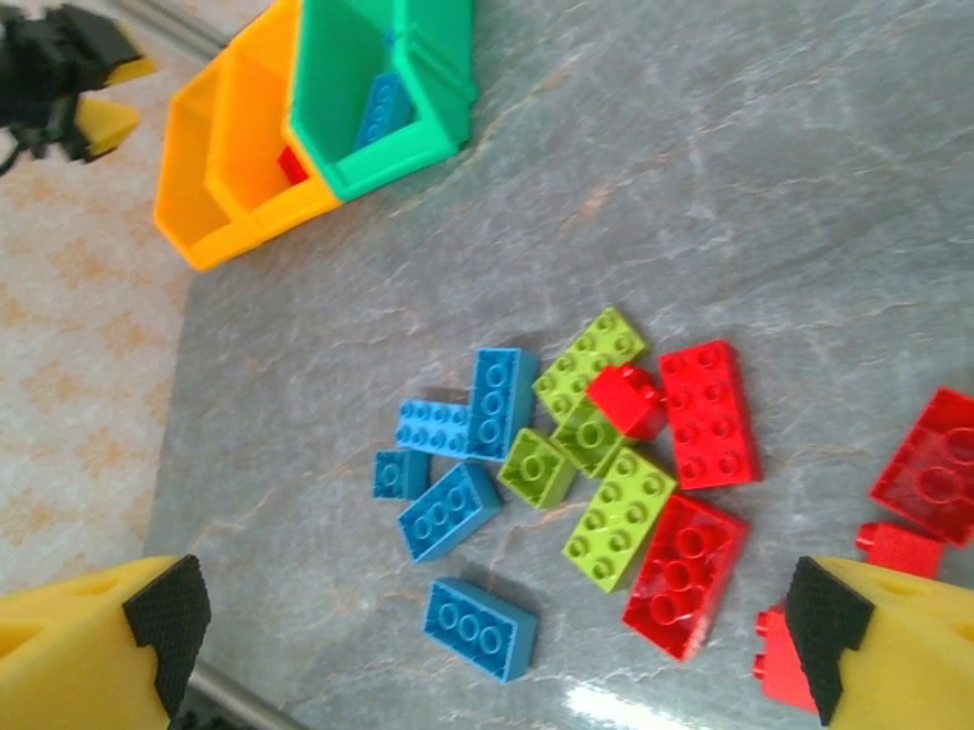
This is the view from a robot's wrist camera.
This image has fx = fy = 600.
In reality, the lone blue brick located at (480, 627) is 1.4 inches wide.
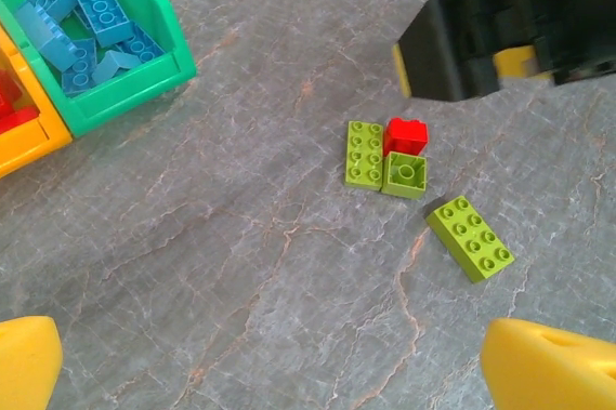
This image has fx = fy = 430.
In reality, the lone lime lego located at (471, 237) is 1.5 inches wide.
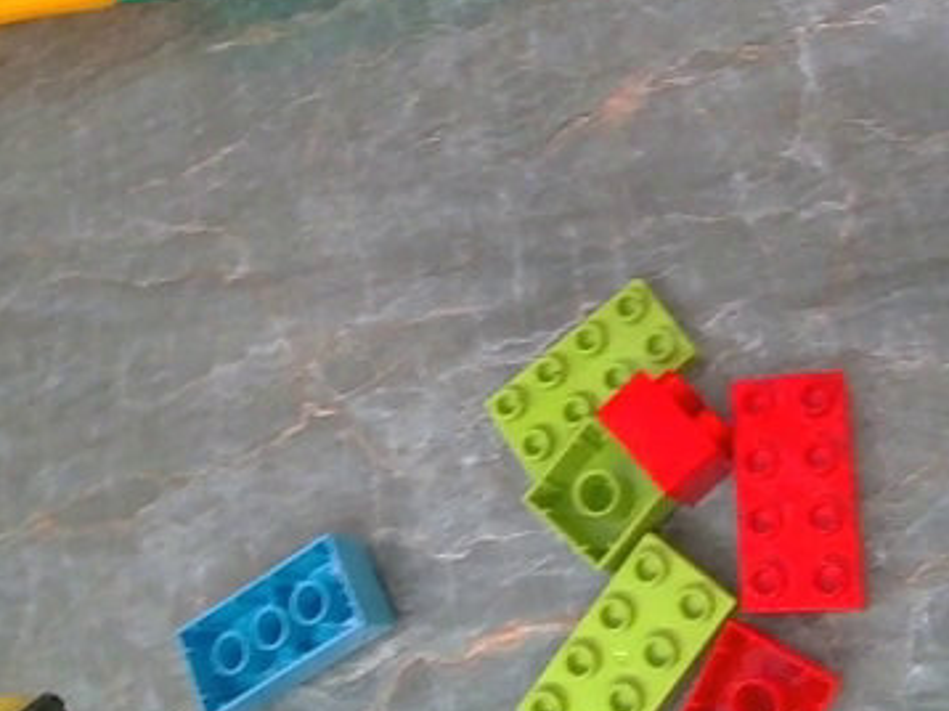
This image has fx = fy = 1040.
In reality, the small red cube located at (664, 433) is 1.5 inches wide.
